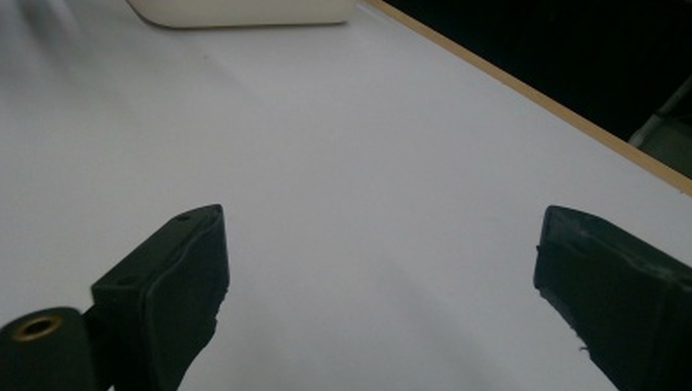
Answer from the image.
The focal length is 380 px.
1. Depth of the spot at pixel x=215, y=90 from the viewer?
about 28.8 centimeters
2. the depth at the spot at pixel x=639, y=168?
about 34.8 centimeters
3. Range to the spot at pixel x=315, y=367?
about 15.3 centimeters
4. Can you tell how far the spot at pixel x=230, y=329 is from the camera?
about 15.7 centimeters
